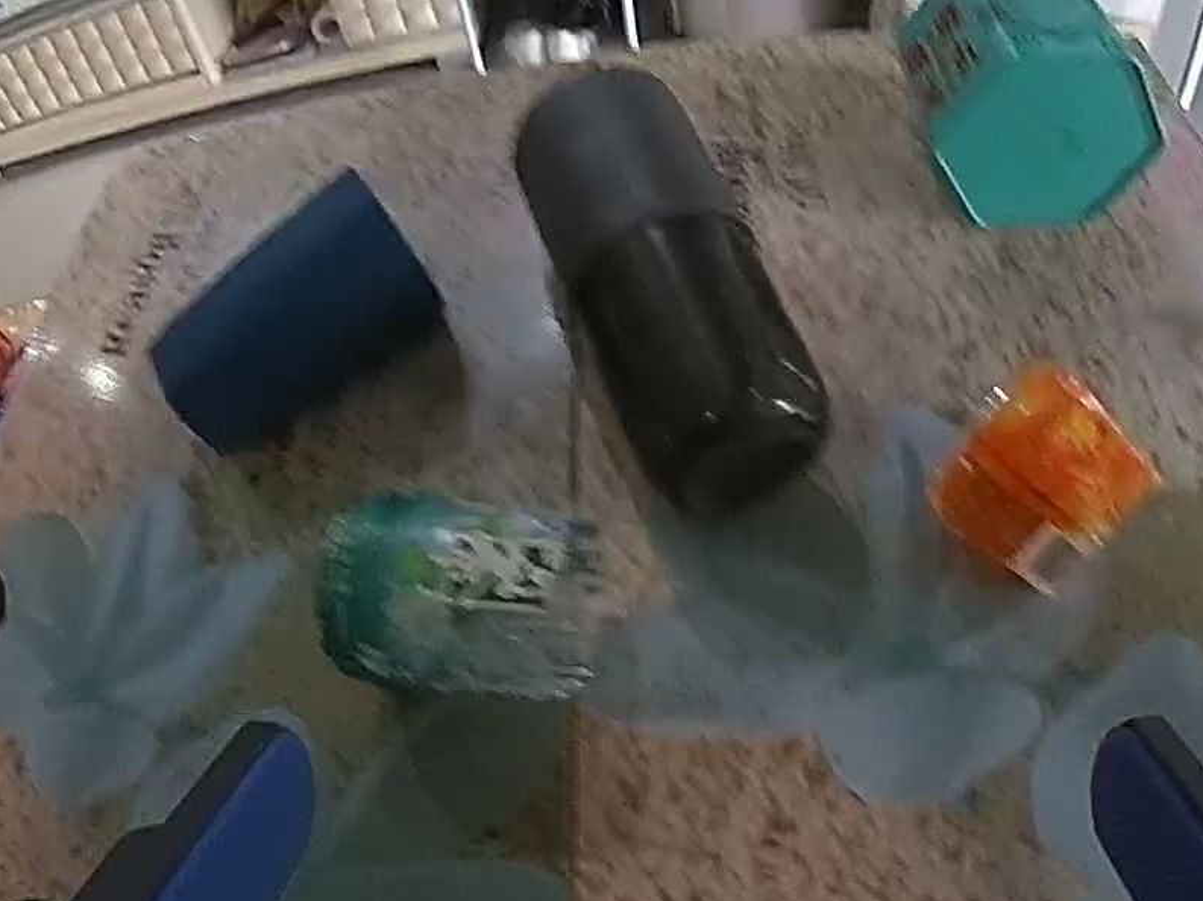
Query: For an arm entering from the right edge of the camera's view, which of the green label near (458, 593) or the tall black cup near (671, 295) is first in line?
A: the tall black cup B: the green label
Result: A
Query: If the camera image were flipped horizontally, on which side of the dark blue cup near (302, 335) would the small orange cup near (1042, 477) appear, right or left?
A: left B: right
Result: A
Query: Which direction, right or left, would the small orange cup near (1042, 477) need to go to end up on the other side of the green label near (458, 593) as seen by the camera?
A: right B: left
Result: B
Query: Suppose you tipped the photo onto its side so its top edge faced right. Which of the tall black cup near (671, 295) or the green label near (458, 593) would sit nearer the left edge?
A: the tall black cup B: the green label
Result: B
Query: Which direction, left or right, should a viewer glance to move from the dark blue cup near (302, 335) over to the tall black cup near (671, 295) in this picture?
A: right B: left
Result: A
